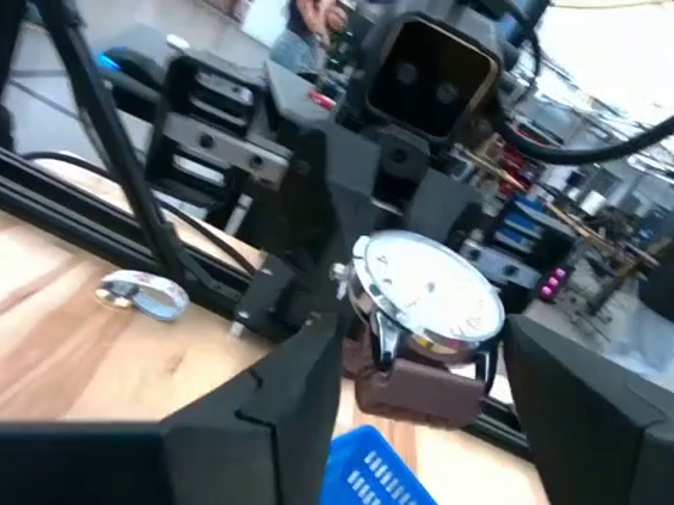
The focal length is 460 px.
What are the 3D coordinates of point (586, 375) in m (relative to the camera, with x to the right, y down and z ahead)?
(0.040, 0.020, 0.069)

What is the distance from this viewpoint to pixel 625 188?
4.692 meters

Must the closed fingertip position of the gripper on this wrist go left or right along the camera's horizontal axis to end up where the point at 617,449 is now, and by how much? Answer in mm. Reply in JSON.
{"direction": "right", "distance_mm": 18}

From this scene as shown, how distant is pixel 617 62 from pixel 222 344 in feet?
15.947

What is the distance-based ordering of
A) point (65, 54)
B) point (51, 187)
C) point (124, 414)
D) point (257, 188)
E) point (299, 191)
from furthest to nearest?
point (51, 187)
point (65, 54)
point (124, 414)
point (257, 188)
point (299, 191)

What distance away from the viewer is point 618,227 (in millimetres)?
4646

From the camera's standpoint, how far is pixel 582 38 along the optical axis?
413.3 centimetres

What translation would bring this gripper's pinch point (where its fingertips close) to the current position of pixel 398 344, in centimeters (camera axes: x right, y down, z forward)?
(-1.0, -0.2, -2.1)

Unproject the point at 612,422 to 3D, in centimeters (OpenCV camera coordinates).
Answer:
(3.9, 2.4, 6.0)

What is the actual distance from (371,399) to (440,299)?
2.5 centimetres

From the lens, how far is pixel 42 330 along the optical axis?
1.274 feet

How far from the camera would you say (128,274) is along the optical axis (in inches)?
18.16

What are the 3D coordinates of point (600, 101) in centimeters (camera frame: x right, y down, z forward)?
(260.4, -149.6, 427.5)

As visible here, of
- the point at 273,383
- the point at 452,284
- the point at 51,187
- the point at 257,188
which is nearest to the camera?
the point at 273,383

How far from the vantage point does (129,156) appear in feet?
1.517

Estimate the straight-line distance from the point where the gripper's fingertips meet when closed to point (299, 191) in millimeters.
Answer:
86

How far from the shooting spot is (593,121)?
4.426m

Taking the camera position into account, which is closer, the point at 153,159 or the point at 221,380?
the point at 153,159

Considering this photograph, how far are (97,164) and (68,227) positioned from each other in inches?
6.61

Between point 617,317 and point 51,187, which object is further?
point 617,317

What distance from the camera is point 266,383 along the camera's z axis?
71 mm

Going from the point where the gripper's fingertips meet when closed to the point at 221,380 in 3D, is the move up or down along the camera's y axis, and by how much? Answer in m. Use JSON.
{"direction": "down", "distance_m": 0.099}

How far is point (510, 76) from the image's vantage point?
188 mm

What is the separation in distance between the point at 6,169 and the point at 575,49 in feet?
16.197

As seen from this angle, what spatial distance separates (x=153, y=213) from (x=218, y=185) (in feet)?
1.009

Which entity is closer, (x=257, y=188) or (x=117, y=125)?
(x=257, y=188)

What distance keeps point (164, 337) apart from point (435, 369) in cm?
40.5
